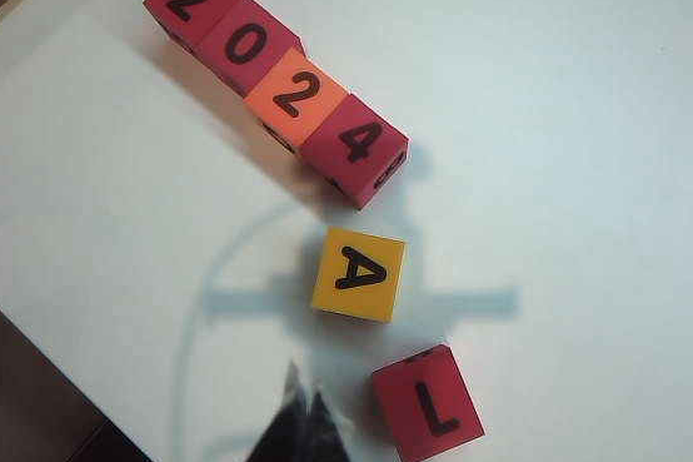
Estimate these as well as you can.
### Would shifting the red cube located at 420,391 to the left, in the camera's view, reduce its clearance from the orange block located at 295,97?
Yes.

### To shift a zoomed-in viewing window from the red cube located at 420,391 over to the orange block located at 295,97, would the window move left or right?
Left.

